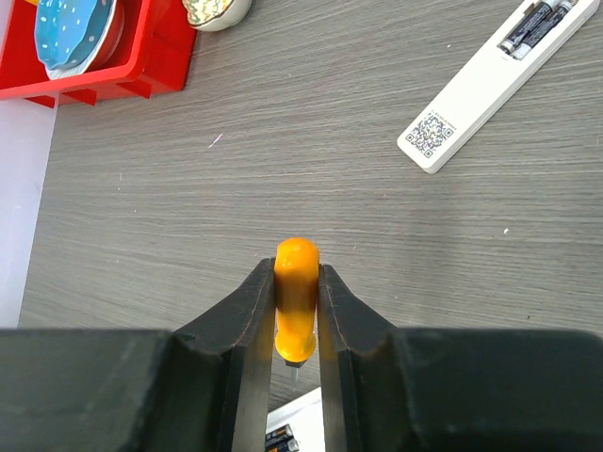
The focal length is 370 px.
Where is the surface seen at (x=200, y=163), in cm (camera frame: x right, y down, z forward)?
(-11.9, -7.2, 42.7)

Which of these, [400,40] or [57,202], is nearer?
[400,40]

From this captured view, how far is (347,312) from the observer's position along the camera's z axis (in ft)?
0.30

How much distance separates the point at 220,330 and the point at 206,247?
337 mm

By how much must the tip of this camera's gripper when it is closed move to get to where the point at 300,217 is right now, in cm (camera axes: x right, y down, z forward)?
(0.0, -2.5, 19.4)

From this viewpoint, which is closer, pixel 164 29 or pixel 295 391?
pixel 295 391

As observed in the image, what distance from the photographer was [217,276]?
38.9 cm

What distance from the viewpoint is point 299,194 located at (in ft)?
1.14

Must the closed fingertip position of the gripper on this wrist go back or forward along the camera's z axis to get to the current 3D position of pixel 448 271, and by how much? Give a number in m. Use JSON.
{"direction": "forward", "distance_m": 0.118}

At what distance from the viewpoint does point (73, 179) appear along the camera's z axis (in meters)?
0.58

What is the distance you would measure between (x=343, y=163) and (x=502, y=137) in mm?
125

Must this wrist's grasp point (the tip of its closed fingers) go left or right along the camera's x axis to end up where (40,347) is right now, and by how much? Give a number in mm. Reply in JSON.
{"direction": "left", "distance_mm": 21}

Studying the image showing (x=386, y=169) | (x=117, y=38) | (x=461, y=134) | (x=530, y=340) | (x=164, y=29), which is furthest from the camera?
(x=117, y=38)

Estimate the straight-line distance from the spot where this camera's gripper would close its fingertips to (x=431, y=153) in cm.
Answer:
16.5

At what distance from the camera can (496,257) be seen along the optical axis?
9.93 inches

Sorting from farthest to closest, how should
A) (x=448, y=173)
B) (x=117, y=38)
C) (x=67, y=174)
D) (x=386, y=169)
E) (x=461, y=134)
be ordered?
(x=67, y=174)
(x=117, y=38)
(x=386, y=169)
(x=448, y=173)
(x=461, y=134)

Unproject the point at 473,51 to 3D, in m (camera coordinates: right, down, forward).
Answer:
(0.130, -0.133, 0.279)

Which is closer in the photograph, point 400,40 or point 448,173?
point 448,173

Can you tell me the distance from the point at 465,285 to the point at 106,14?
565 mm

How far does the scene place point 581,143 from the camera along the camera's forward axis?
23.4 cm

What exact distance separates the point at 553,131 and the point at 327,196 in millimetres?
173

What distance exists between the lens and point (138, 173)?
49.0cm

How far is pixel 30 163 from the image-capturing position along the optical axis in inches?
26.37

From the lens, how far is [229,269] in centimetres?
38.2

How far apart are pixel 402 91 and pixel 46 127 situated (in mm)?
669

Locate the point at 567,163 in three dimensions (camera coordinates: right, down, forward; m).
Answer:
(0.172, -0.040, 0.237)

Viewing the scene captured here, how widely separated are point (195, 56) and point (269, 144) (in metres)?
0.18
